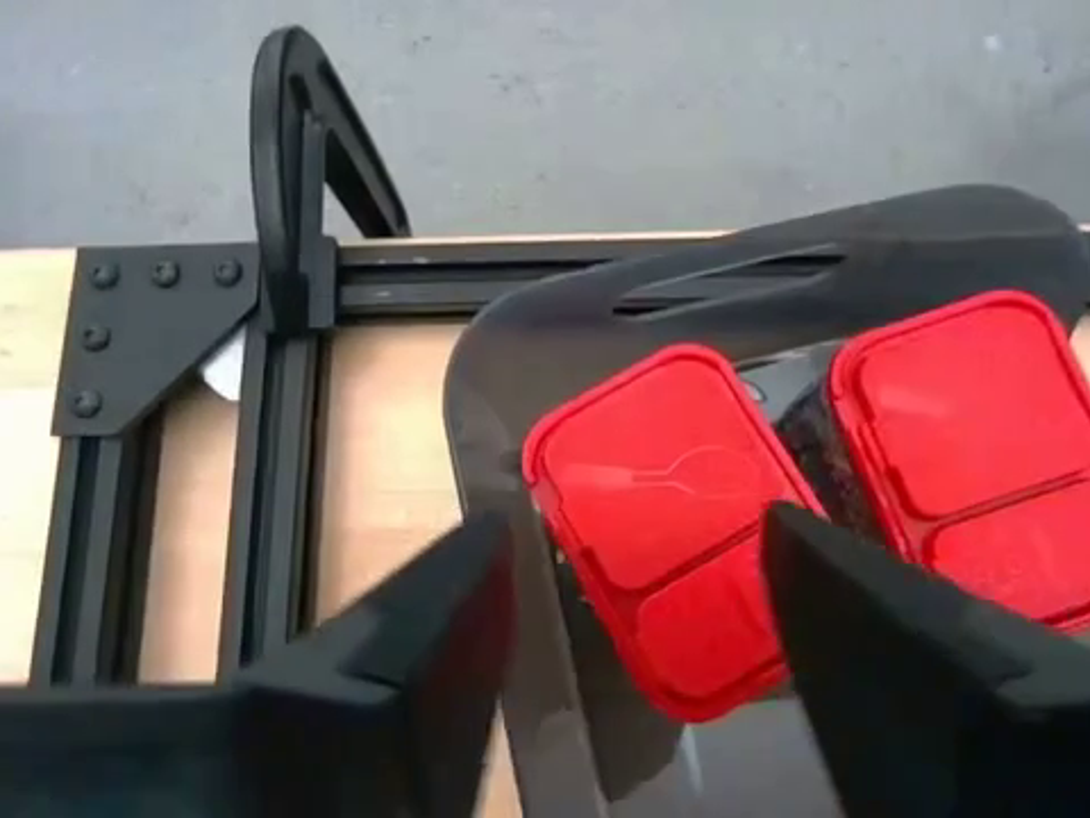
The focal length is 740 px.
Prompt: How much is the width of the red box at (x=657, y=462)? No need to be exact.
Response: 4 centimetres

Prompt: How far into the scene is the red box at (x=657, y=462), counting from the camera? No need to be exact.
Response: 14 centimetres

